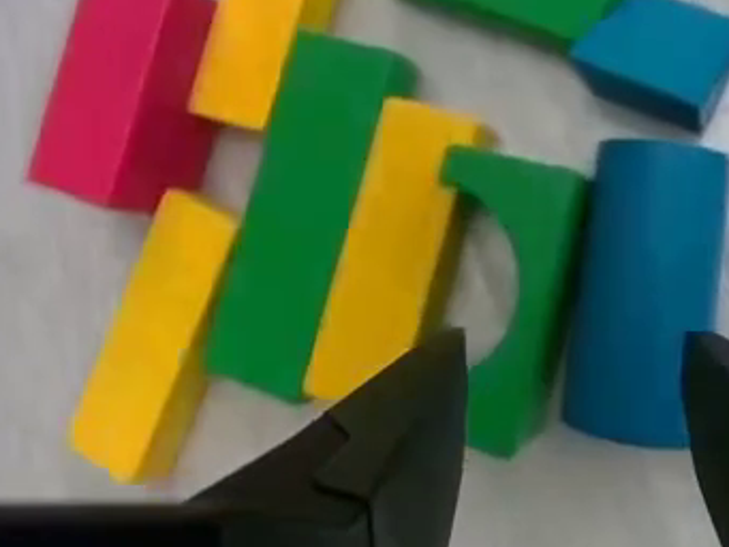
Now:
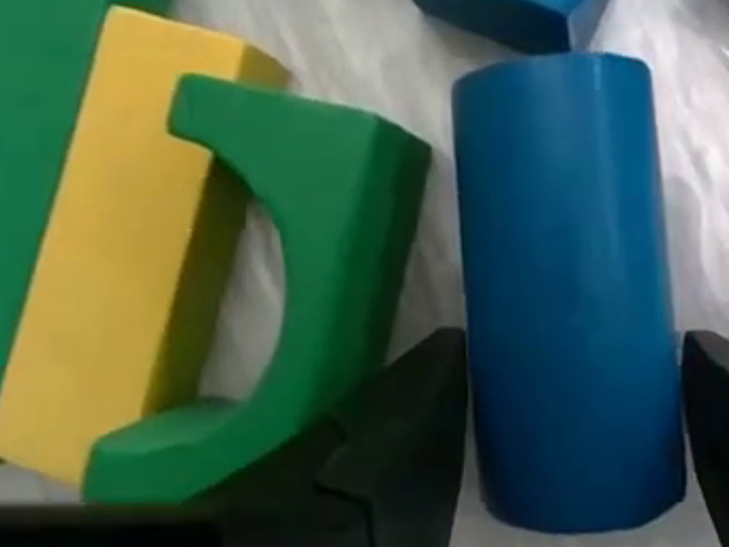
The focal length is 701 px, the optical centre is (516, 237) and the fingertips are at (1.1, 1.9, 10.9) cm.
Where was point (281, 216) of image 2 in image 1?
[516, 241]
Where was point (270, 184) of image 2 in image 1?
[508, 219]
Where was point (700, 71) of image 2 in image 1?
out of view
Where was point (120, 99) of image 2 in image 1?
[393, 159]
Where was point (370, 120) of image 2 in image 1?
[572, 175]
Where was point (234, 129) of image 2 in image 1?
[481, 181]
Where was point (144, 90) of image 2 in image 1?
[409, 153]
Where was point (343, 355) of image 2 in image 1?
[550, 333]
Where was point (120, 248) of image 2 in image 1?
[393, 259]
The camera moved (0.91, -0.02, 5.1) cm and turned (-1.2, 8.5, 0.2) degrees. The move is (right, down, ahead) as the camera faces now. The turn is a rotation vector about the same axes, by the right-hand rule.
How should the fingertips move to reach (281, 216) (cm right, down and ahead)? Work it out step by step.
Match in image 1: (516, 241)
Lens distortion: small
With the camera's turn undone = (516, 241) rotated by (1.2, -8.5, -0.2) degrees = (411, 226)
Disparity in x = 411 - 281 = 130 px
Pixels from centre = 411 - 516 = -105 px
Depth = (focal length × move right - pixels from centre × move ahead) / disparity = (701 × 0.91 - (-105) × 5.1) / 130 = (637.91 - (-535.5)) / 130 = 1173.41 / 130 = 9.0 cm
Right of the camera = (x - centre x) × depth / focal length = (281 - 516) × 9.0 / 701 = -3.0 cm
Down from the camera = (y - centre y) × depth / focal length = (216 - 237) × 9.0 / 701 = -0.3 cm
From the fingertips = (right, down, depth) - fingertips = (-3.0, -0.3, 9.0) - (1.1, 1.9, 10.9) = (-4.1, -2.2, -1.9) cm
Would the fingertips close on that exact spot? no
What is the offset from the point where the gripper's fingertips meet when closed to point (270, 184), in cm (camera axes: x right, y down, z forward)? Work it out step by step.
Match in image 1: (508, 219)
Lens distortion: small
With the camera's turn undone = (508, 219) rotated by (1.2, -8.5, -0.2) degrees = (403, 204)
Disparity in x = 403 - 270 = 133 px
Pixels from centre = 403 - 516 = -113 px
Depth = (focal length × move right - pixels from centre × move ahead) / disparity = (701 × 0.91 - (-113) × 5.1) / 133 = (637.91 - (-576.3)) / 133 = 1214.21 / 133 = 9.1 cm
Right of the camera = (x - centre x) × depth / focal length = (270 - 516) × 9.1 / 701 = -3.2 cm
Down from the camera = (y - centre y) × depth / focal length = (184 - 237) × 9.1 / 701 = -0.7 cm
From the fingertips = (right, down, depth) - fingertips = (-3.2, -0.7, 9.1) - (1.1, 1.9, 10.9) = (-4.3, -2.6, -1.8) cm
Would the fingertips close on that exact spot? no
